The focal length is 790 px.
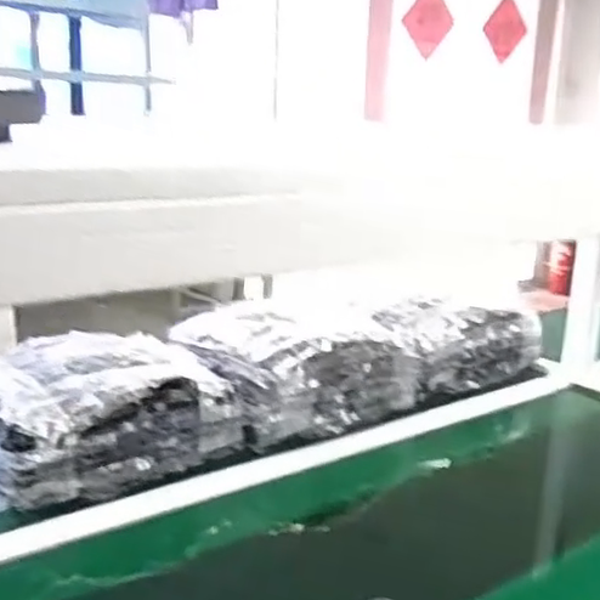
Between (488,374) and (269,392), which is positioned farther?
(488,374)

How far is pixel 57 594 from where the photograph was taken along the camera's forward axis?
0.902 meters

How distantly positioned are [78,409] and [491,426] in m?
0.688

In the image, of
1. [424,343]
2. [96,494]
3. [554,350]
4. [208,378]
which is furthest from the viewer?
[554,350]

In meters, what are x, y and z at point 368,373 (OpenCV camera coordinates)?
(0.096, 0.103, 1.091)

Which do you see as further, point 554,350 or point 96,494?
point 554,350

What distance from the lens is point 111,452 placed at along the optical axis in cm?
89.4

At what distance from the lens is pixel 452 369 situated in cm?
119.3

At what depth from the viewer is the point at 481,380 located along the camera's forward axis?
1223 mm

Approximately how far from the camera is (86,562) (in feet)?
3.022

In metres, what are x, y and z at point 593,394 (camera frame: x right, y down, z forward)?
(0.476, 0.154, 1.250)

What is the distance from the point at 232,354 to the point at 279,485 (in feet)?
0.612

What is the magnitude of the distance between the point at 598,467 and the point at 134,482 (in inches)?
30.94

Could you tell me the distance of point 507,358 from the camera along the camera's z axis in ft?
4.112

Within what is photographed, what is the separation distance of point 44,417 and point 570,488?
35.96 inches

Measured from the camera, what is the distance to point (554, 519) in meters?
1.380

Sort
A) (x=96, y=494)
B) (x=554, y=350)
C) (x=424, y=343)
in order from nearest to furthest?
(x=96, y=494) → (x=424, y=343) → (x=554, y=350)

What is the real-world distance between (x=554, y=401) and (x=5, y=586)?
89.2 centimetres

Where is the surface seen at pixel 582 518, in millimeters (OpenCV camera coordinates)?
(495, 383, 1345)

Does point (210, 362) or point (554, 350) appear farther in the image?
point (554, 350)

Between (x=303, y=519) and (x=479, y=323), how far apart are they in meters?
0.410

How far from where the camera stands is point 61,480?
0.869 m

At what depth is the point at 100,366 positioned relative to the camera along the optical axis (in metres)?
0.927
